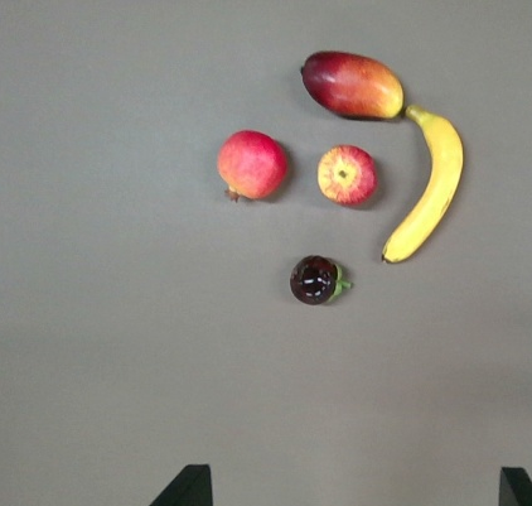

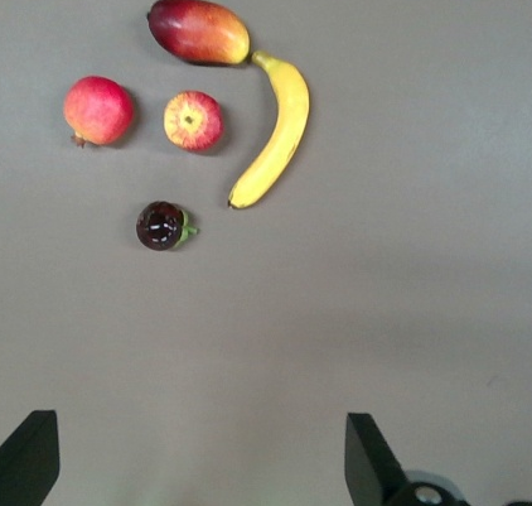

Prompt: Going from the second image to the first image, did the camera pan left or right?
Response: left

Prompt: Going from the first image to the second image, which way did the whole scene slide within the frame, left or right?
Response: left

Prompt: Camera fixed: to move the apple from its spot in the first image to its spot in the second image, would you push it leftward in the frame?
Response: yes

